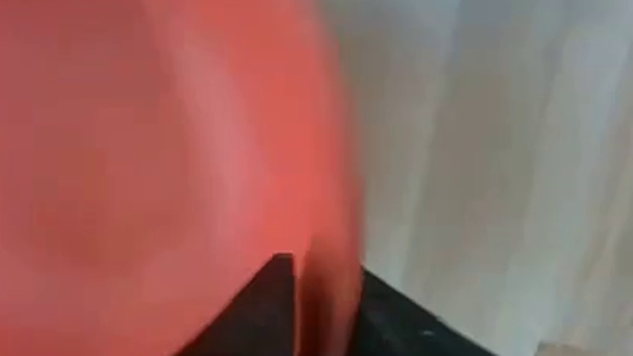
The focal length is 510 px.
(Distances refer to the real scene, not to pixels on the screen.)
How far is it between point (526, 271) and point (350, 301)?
0.305 feet

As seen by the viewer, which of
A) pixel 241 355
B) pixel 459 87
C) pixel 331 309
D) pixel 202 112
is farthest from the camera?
pixel 459 87

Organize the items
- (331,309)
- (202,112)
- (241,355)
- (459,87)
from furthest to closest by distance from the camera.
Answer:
(459,87) > (202,112) > (331,309) > (241,355)

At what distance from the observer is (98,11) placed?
0.118 m

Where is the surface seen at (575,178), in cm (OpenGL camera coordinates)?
(7.2, 0.0, -15.0)

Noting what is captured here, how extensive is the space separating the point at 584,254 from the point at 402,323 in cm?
10.5

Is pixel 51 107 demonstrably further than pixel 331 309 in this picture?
Yes

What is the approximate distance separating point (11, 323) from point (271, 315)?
9.9cm

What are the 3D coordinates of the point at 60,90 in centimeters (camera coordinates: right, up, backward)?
(-6.5, 2.2, -12.4)

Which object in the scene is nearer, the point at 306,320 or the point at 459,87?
the point at 306,320

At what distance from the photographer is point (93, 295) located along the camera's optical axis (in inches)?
5.29

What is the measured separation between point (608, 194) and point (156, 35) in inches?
5.11

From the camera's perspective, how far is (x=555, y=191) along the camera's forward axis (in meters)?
0.151

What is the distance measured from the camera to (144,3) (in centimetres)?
11.7

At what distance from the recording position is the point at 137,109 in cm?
12.4

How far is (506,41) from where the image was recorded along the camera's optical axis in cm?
14.1

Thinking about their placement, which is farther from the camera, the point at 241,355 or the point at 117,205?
the point at 117,205

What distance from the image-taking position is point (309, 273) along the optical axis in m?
0.099

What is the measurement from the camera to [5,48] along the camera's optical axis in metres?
0.120

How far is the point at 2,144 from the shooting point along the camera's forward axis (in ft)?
0.417

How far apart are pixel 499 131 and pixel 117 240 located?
0.109m

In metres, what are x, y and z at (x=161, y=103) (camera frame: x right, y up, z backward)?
(-0.039, 0.019, -0.124)

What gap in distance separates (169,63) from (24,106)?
0.041 m
